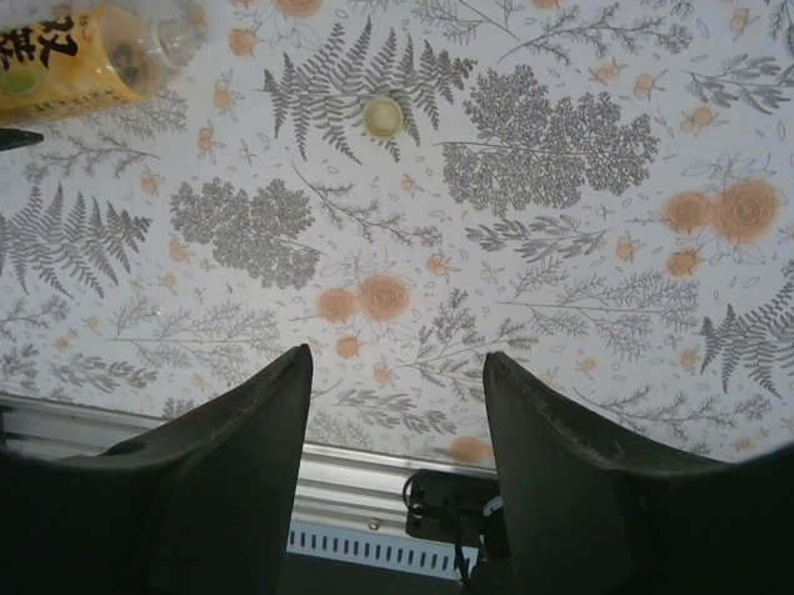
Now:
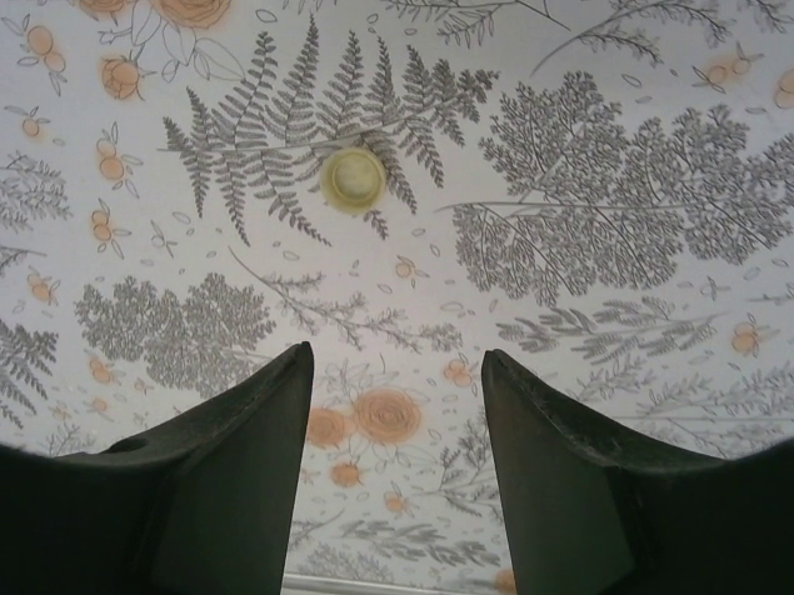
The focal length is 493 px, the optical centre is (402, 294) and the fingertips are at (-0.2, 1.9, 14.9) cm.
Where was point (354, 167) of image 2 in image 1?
[383, 111]
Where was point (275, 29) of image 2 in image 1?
[345, 22]
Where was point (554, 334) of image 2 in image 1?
[503, 238]
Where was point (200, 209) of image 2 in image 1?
[277, 132]
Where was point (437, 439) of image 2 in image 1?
[417, 318]
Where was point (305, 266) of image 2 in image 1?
[342, 178]
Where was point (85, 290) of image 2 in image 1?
[181, 186]
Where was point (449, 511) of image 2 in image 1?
[421, 382]
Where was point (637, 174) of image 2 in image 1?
[557, 131]
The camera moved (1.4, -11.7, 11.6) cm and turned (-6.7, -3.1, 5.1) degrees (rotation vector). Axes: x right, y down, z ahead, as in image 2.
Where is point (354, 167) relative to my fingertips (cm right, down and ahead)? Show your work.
Same point in image 1: (383, 111)
Lens distortion: small
With the camera's turn undone = (383, 111) rotated by (6.7, 3.1, -5.1) degrees = (390, 44)
Parallax in y = 44 − 167 = -123 px
Pixels from centre = 44 − 294 = -250 px
Depth = (focal length × move down − pixels from centre × move ahead) / parallax = (493 × (-11.7) − (-250) × 11.6) / (-123) = (-5768.1 − (-2900)) / (-123) = -2868.1 / (-123) = 23.3 cm
Right of the camera = (x − centre x) × depth / focal length = (354 − 402) × 23.3 / 493 = -2.3 cm
Down from the camera = (y − centre y) × depth / focal length = (167 − 294) × 23.3 / 493 = -6.0 cm
Offset = (right, down, depth) − fingertips = (-2.3, -6.0, 23.3) − (-0.2, 1.9, 14.9) = (-2.1, -7.9, 8.4) cm
If I closed now, would that point be between the fingertips? no
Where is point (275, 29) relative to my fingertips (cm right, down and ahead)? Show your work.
Same point in image 1: (345, 22)
Lens distortion: small
With the camera's turn undone = (345, 22) rotated by (6.7, 3.1, -5.1) degrees = (340, -51)
Parallax in y = -51 − 29 = -80 px
Pixels from centre = -51 − 294 = -345 px
Depth = (focal length × move down − pixels from centre × move ahead) / parallax = (493 × (-11.7) − (-345) × 11.6) / (-80) = (-5768.1 − (-4002)) / (-80) = -1766.1 / (-80) = 22.1 cm
Right of the camera = (x − centre x) × depth / focal length = (275 − 402) × 22.1 / 493 = -5.7 cm
Down from the camera = (y − centre y) × depth / focal length = (29 − 294) × 22.1 / 493 = -11.9 cm
Offset = (right, down, depth) − fingertips = (-5.7, -11.9, 22.1) − (-0.2, 1.9, 14.9) = (-5.5, -13.8, 7.2) cm
If I closed now, would that point be between the fingertips? no
